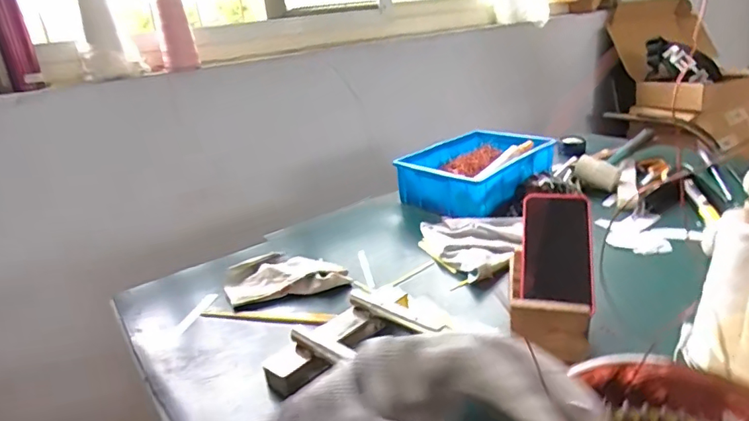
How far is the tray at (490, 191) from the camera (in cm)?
101.3
